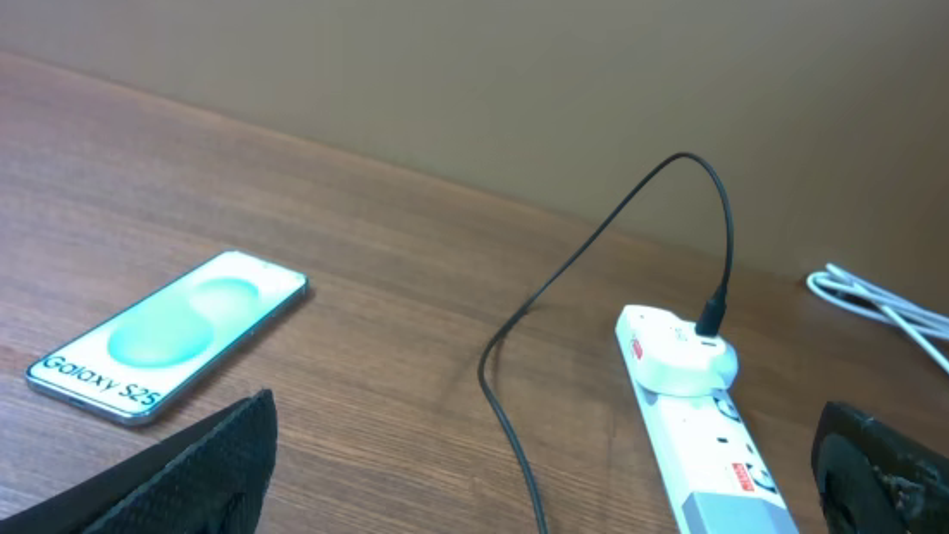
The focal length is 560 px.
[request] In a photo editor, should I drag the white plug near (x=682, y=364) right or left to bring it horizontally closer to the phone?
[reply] Left
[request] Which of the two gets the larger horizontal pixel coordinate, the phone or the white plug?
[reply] The white plug
